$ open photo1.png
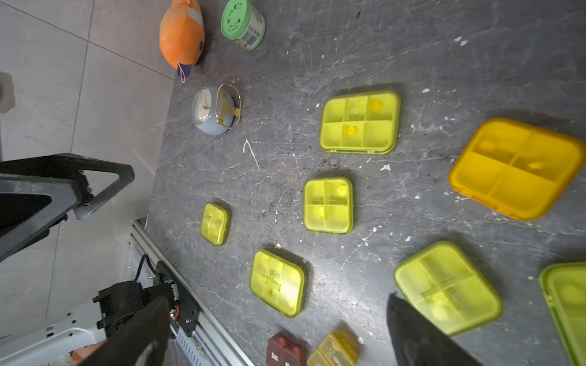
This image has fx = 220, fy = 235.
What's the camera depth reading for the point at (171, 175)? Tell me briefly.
Roughly 22.3in from the viewpoint.
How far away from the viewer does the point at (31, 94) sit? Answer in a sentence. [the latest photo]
I'd say 18.1in.
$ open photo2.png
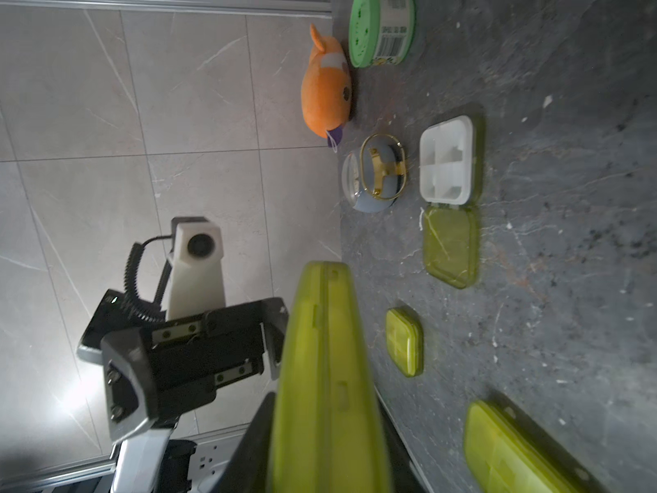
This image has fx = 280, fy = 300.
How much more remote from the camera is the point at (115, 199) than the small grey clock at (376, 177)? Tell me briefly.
10.6in.
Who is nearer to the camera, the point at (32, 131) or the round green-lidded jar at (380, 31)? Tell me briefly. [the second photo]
Should be the round green-lidded jar at (380, 31).
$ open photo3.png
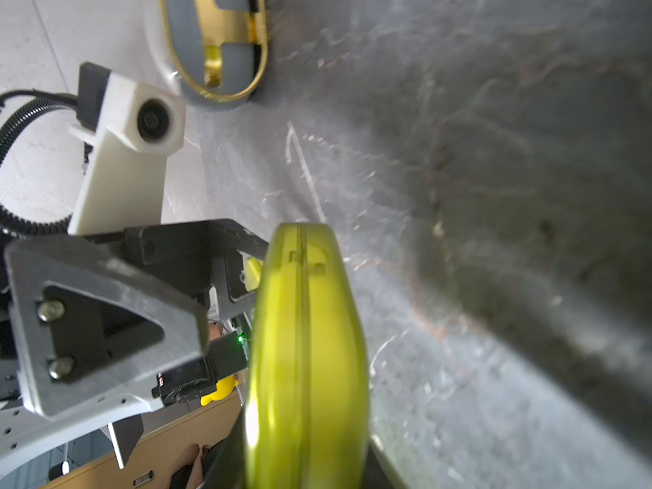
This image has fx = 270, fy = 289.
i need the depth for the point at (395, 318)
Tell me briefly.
Roughly 5.3in.
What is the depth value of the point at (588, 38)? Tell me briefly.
Roughly 2.4in.
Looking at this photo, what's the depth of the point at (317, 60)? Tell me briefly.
5.3in or so.
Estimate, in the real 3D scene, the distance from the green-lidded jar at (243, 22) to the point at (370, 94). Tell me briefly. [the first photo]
approx 10.0in
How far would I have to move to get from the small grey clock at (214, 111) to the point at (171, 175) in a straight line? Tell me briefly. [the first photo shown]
Just about 10.3in.
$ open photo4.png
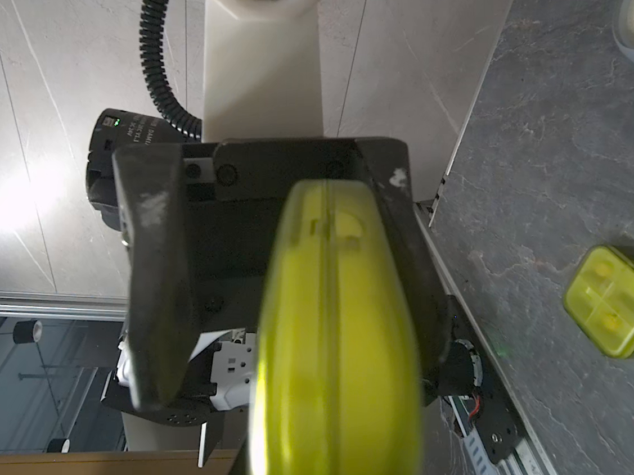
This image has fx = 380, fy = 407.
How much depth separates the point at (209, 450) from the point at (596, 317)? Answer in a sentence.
The gap is 9.2in.
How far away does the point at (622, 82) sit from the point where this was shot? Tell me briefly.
12.5in or so.
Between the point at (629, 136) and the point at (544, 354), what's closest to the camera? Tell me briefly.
Closer: the point at (629, 136)
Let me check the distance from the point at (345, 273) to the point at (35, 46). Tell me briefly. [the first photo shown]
Looks like 29.3in.
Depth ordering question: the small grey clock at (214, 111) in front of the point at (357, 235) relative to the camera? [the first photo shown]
no
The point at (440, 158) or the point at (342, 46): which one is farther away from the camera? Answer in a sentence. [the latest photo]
I'd go with the point at (440, 158).
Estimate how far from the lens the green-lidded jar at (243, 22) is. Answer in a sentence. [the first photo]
The depth is 14.7in.
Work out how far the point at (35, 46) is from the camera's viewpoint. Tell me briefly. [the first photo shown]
Roughly 17.5in.
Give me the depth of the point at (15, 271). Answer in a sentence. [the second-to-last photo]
I'd estimate 3.6in.
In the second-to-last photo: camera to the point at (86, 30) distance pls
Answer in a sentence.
I'd estimate 14.8in.
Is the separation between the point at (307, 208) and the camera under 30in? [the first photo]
yes
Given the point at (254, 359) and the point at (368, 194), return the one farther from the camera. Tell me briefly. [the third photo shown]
the point at (368, 194)
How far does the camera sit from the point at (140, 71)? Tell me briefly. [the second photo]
22.8in or so.
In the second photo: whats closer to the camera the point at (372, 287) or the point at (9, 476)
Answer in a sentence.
The point at (372, 287) is the nearer one.
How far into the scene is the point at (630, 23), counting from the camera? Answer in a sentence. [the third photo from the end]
I'd estimate 5.4in.
